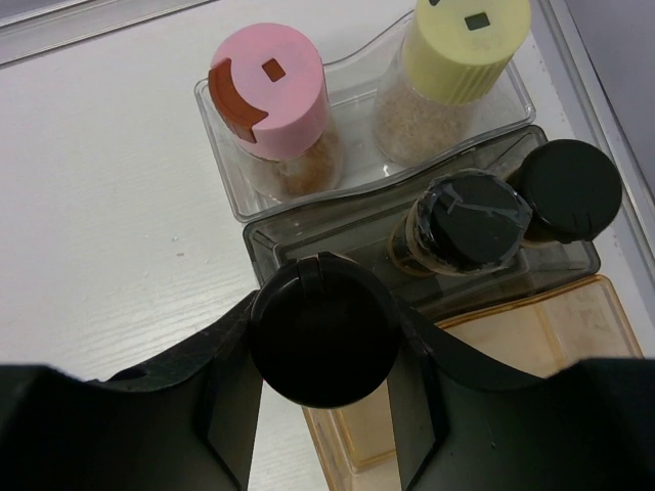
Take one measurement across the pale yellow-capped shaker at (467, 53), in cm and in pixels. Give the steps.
Real size ≈ 4.8 cm
Edge pixels: (401, 53), (515, 53)
Size in pixels = 515 - 401 = 114 px
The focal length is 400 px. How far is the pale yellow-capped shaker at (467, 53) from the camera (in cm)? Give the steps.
Depth = focal length · real size / size in pixels = 400 · 4.8 / 114 = 16.8 cm
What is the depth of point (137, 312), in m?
0.26
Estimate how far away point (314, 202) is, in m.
0.20
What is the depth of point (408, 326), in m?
0.10
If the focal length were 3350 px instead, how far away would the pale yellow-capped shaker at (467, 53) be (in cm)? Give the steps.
Depth = focal length · real size / size in pixels = 3350 · 4.8 / 114 = 141.1 cm
